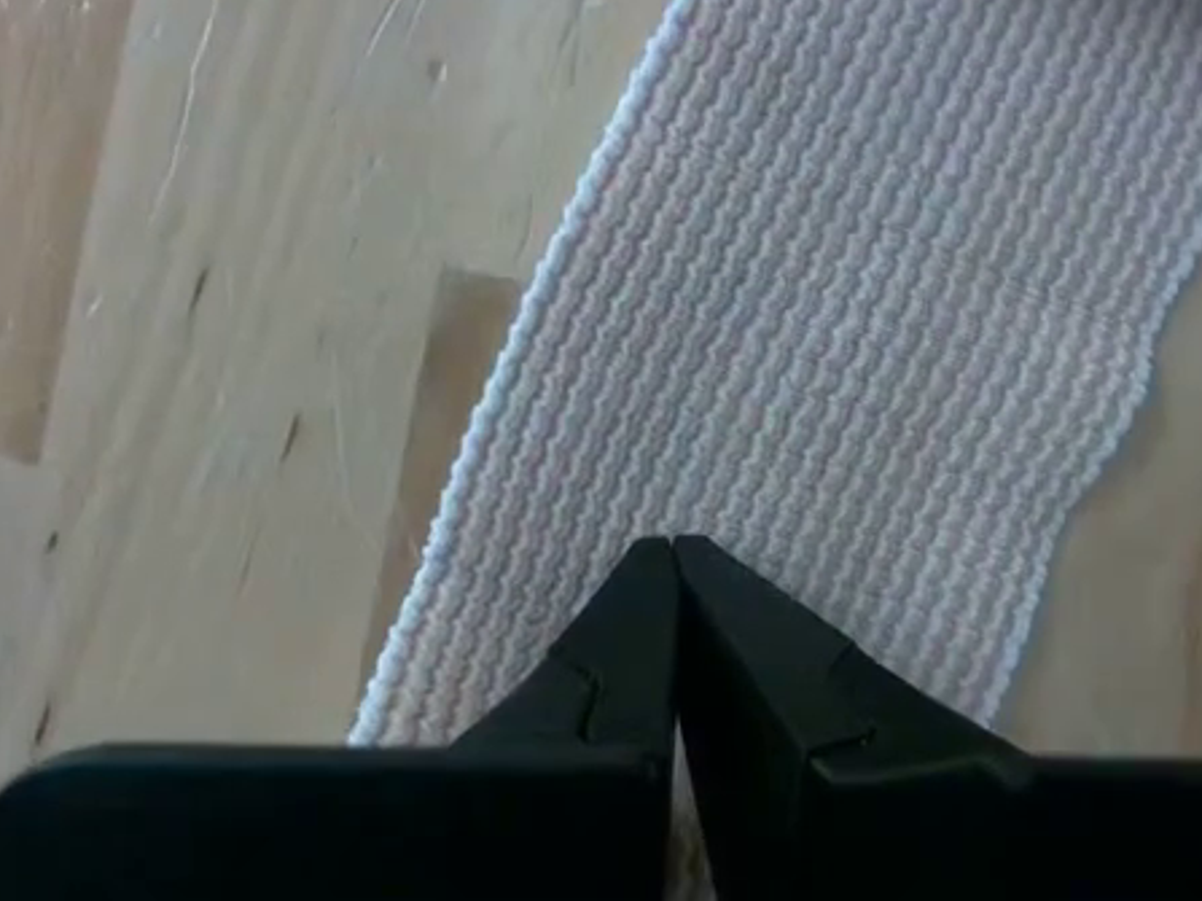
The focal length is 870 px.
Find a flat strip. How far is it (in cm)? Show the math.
Location: (872, 313)
Edges: (552, 243), (1092, 478)
Size in the image = √((1092 - 552)² + (478 - 243)²) = 589 px
Real size ≈ 7.4 cm
Distance = focal length × real size / size in the image = 870 × 7.4 / 589 = 10.9 cm
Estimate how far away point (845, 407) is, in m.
0.106
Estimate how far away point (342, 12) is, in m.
0.106
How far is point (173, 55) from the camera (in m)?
0.105
